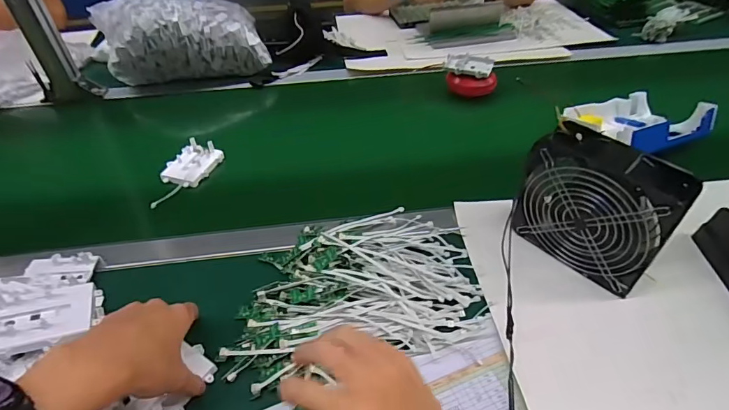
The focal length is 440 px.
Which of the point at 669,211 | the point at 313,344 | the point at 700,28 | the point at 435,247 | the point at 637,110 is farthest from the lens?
the point at 700,28

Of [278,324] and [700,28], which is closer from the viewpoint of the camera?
[278,324]

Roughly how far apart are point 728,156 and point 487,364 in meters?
1.417

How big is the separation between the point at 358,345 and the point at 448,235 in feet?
0.890

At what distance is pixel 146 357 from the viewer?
327mm

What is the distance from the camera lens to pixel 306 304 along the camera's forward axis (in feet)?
1.584

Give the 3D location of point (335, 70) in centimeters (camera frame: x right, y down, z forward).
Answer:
(-5.9, -27.3, 88.9)

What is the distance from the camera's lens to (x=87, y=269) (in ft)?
1.699

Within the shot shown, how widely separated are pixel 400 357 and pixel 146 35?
2.450 feet

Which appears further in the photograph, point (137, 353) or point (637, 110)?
point (637, 110)

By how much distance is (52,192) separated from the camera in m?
1.381

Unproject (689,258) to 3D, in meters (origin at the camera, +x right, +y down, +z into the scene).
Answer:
(0.390, 0.064, 0.523)

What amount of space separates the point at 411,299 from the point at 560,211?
0.193 metres

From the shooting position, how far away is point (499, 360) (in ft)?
1.430

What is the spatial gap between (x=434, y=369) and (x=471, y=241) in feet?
0.572

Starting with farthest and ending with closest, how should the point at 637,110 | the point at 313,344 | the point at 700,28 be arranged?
the point at 700,28, the point at 637,110, the point at 313,344

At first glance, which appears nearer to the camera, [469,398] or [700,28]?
[469,398]

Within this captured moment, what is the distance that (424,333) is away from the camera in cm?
43.6

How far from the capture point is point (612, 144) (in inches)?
17.88

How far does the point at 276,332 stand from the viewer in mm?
439

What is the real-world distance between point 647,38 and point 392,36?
0.554m

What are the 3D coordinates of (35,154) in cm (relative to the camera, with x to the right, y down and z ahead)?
(-97.3, -15.0, 129.3)

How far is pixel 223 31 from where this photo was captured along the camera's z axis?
822 mm
